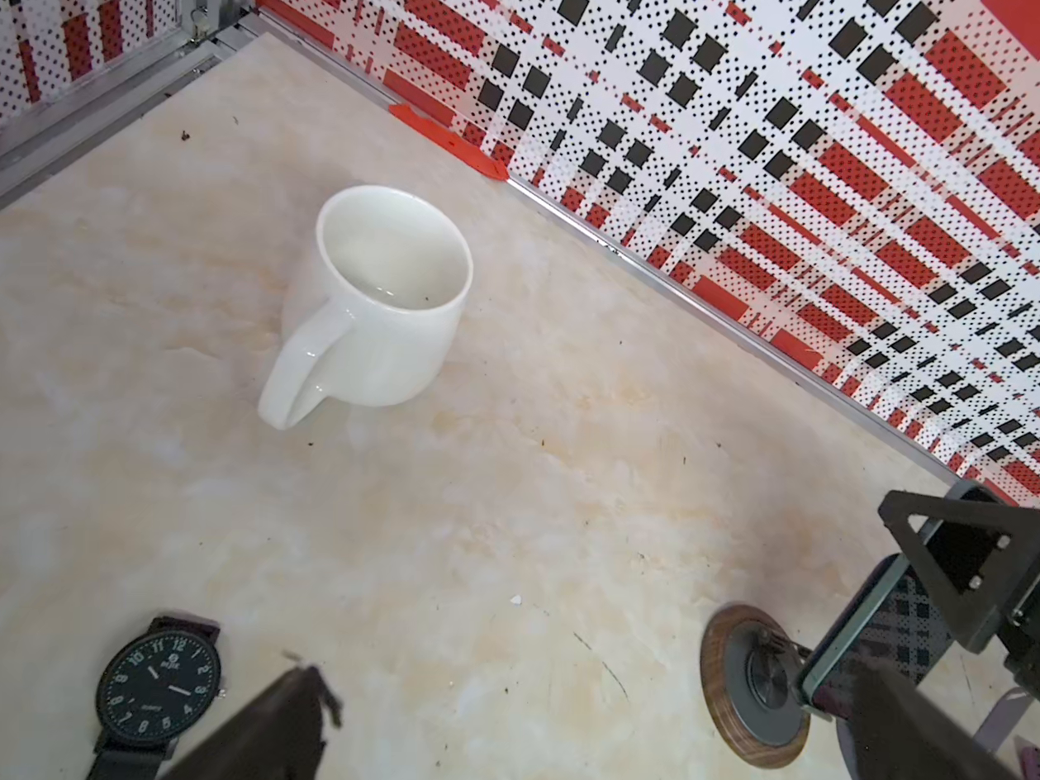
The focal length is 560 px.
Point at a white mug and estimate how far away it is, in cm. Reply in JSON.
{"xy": [413, 249], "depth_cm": 32.8}
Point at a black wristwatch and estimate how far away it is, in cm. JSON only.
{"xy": [159, 686], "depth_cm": 22.2}
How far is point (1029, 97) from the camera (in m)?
0.430
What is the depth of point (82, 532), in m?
0.239
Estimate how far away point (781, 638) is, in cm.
39.5
